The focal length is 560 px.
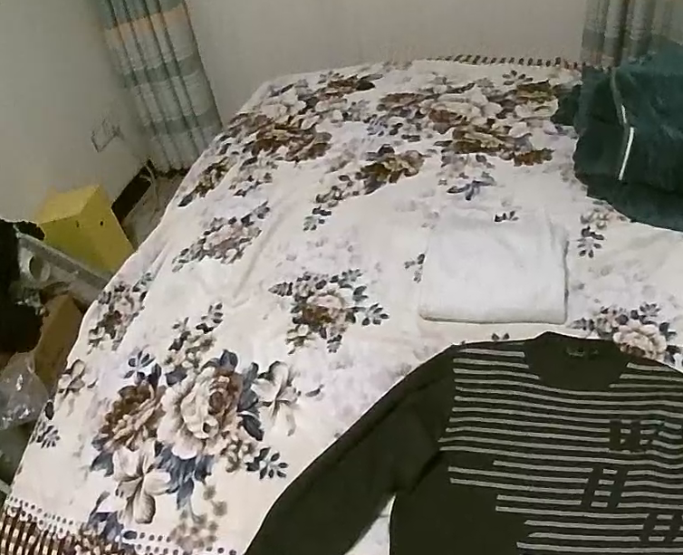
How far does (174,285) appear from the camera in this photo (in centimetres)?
116.9

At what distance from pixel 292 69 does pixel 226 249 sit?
3.912 feet

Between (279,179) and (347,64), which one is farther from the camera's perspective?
(347,64)

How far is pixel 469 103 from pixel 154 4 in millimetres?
1333

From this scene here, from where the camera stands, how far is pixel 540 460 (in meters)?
0.732

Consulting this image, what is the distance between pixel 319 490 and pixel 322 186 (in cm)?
74.6

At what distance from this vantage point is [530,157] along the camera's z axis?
1249mm

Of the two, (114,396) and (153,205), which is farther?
(153,205)

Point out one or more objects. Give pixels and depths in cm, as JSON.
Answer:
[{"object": "dark long-sleeved sweater", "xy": [568, 513], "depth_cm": 66.4}, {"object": "folded white garment", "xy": [495, 269], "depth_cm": 96.8}, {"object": "floral bed", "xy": [260, 350], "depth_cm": 98.5}]

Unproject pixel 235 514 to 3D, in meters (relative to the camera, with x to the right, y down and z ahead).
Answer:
(-0.172, 0.339, 0.770)

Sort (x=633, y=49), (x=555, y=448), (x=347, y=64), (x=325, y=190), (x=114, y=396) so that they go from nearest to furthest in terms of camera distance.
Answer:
1. (x=555, y=448)
2. (x=114, y=396)
3. (x=325, y=190)
4. (x=633, y=49)
5. (x=347, y=64)

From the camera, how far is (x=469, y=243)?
101.9 cm

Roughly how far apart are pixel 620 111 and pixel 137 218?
6.300ft

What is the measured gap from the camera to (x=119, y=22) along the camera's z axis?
1981mm

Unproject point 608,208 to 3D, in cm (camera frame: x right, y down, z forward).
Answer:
(55.8, -16.7, 109.8)

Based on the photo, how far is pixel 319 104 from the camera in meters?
1.621

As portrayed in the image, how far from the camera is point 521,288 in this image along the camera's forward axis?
0.934m

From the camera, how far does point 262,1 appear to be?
6.429ft
